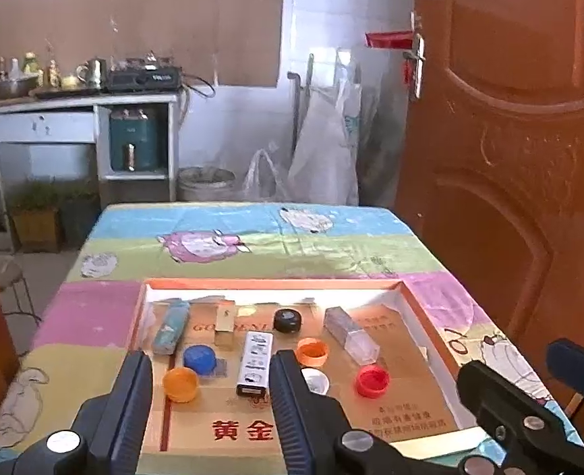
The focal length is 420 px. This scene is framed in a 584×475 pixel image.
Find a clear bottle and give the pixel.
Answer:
[349,343]

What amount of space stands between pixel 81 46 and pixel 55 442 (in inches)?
90.52

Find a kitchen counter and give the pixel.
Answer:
(69,100)

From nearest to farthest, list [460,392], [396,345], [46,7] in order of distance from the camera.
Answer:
[460,392] → [396,345] → [46,7]

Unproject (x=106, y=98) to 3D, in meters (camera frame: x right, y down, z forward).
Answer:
(-0.738, -0.584, 1.507)

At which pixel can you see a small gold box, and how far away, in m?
[224, 321], 0.398 m

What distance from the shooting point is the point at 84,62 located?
6.098ft

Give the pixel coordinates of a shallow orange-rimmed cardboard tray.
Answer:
(143,316)

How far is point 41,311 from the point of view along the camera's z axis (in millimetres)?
1368

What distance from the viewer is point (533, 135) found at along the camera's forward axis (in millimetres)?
693

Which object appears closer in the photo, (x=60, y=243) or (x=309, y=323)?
(x=309, y=323)

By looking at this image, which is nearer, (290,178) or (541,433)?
(541,433)

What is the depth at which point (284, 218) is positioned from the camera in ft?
2.333

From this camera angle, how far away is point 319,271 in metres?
0.553

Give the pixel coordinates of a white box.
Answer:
(255, 370)

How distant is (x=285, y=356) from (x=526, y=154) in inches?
31.14

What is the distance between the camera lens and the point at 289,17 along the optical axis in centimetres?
200.7

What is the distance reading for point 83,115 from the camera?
1524mm

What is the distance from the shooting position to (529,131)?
0.700 meters

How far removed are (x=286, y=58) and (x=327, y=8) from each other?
14.94 inches

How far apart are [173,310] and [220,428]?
0.507 feet

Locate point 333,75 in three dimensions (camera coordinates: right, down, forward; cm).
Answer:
(25.5, -89.1, 218.0)
